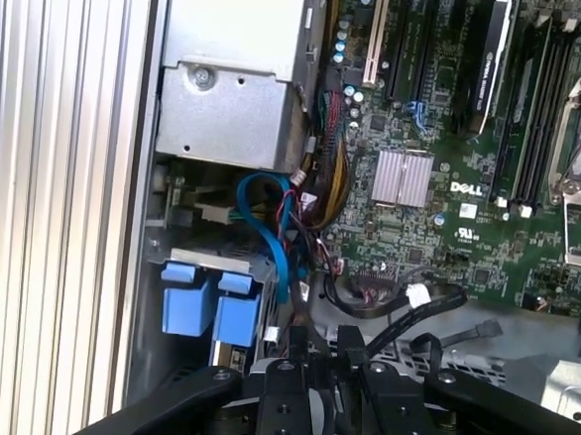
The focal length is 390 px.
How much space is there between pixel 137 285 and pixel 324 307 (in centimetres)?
19.2

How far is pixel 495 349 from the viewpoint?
34.6 centimetres

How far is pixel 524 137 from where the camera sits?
30.7 cm

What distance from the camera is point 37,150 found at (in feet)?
1.257

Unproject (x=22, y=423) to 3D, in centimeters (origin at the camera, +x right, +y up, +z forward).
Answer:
(-28.7, -22.1, 41.4)

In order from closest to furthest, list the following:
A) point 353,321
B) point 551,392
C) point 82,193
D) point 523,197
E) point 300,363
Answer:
point 300,363, point 551,392, point 523,197, point 353,321, point 82,193

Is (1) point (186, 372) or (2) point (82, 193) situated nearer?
(1) point (186, 372)

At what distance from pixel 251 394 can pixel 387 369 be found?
39 mm

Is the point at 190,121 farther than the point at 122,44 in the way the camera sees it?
No

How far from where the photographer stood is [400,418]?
8.3 cm

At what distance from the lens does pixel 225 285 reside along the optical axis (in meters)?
0.207

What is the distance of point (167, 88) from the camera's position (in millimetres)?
196

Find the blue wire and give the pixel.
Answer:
(280,254)

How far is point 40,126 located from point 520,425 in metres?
0.439

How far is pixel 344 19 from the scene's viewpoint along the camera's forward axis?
0.314 meters

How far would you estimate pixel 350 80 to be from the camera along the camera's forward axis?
1.044 ft

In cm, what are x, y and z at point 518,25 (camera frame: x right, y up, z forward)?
(17.5, 14.8, 29.9)

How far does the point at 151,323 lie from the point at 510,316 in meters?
0.296
